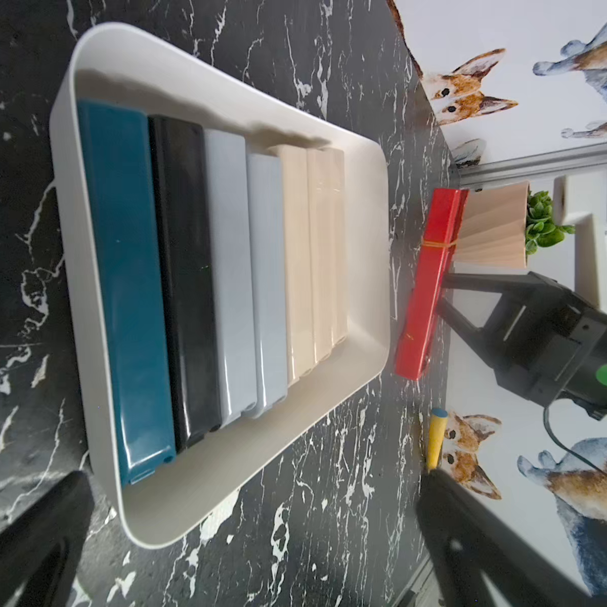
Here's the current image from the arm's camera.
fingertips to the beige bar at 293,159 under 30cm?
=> Yes.
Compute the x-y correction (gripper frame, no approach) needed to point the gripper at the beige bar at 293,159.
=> Right 2.0cm / up 6.6cm.
